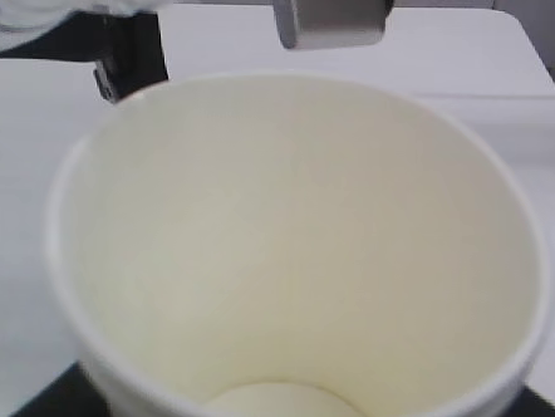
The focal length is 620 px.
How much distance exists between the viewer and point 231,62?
44.7 centimetres

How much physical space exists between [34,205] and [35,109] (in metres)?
0.11

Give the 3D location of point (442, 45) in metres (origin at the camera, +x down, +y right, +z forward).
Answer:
(-0.120, 0.121, 0.458)

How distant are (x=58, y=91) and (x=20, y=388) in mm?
244

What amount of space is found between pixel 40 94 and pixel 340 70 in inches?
8.02

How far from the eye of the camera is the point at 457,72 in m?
0.42

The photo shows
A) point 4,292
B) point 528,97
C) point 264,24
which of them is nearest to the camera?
point 4,292

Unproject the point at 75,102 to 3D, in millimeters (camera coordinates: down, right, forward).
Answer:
(-69, -131, 402)

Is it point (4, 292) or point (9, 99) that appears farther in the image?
point (9, 99)

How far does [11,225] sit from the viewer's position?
303 millimetres

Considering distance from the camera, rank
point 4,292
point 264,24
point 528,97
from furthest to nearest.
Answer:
point 264,24
point 528,97
point 4,292

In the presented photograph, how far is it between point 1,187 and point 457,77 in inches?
11.50

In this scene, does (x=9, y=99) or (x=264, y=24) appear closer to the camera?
(x=9, y=99)

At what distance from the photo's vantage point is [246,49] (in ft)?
1.52

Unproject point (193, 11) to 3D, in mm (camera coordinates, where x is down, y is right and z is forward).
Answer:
(-167, -71, 527)

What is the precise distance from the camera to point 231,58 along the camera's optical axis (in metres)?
0.45

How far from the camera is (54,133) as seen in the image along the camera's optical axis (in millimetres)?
372

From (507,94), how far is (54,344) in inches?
12.11

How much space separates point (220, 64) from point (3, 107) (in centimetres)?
14.8

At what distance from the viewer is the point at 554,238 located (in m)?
0.29

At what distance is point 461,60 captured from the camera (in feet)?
1.43

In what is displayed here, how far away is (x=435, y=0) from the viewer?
5.534ft

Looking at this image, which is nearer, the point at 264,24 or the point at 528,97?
the point at 528,97
